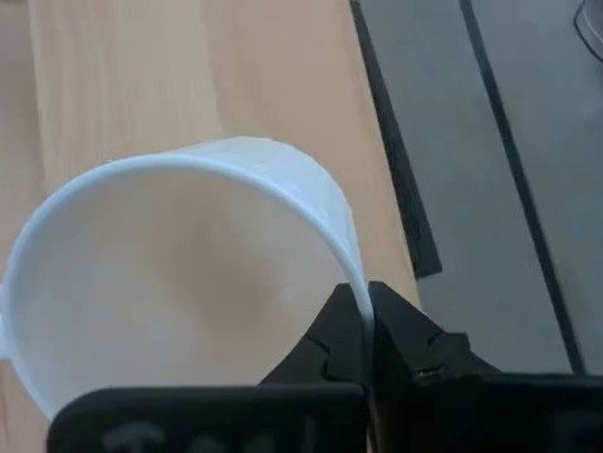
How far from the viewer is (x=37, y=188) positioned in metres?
0.322

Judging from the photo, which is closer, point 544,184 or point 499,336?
point 499,336

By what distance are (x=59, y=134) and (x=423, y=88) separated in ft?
5.707

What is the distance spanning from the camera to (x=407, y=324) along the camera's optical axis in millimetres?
79

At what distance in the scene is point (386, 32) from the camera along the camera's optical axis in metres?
1.716

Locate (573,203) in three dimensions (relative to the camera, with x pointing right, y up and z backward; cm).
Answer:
(129.9, 11.1, -189.2)

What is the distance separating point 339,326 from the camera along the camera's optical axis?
3.04 inches

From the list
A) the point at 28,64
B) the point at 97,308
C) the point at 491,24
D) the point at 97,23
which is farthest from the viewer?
the point at 491,24

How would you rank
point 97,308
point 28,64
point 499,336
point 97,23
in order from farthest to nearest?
point 499,336 > point 28,64 > point 97,23 > point 97,308

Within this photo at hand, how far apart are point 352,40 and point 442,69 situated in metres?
1.726

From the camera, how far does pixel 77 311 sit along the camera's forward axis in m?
0.123

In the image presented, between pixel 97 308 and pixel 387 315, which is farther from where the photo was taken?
pixel 97 308

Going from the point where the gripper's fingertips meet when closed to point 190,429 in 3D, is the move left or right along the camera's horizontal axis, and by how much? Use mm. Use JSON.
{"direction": "left", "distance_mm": 23}

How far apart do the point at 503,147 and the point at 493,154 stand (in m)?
0.078

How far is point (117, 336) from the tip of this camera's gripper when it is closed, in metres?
0.078

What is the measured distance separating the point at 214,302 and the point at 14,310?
0.062m

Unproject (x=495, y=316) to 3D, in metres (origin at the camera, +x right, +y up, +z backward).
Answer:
(0.762, -0.352, -1.568)

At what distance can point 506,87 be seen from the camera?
192.5 centimetres

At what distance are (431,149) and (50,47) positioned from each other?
160.9 centimetres

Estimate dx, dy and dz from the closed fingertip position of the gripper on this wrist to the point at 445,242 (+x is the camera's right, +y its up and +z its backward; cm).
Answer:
(54.6, -4.2, -145.8)

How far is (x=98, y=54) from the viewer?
0.701 ft

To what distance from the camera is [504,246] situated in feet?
5.488

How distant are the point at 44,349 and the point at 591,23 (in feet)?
10.119

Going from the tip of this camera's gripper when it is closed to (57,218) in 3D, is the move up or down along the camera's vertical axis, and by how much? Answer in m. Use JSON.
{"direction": "up", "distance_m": 0.021}

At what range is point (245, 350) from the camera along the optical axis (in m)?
0.152

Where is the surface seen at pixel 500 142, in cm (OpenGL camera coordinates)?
(90.5, 37.9, -181.6)

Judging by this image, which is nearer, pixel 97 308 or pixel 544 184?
pixel 97 308
